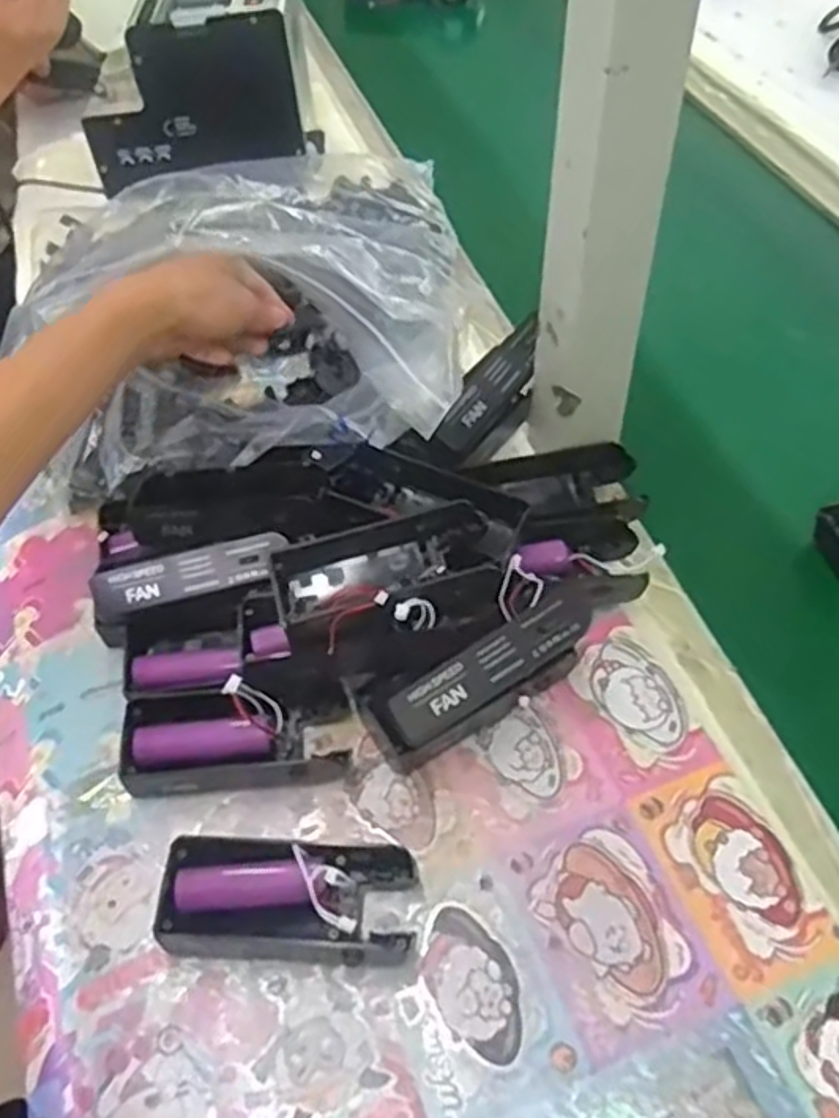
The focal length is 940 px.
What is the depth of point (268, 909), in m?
0.393
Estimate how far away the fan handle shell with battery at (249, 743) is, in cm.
45.9
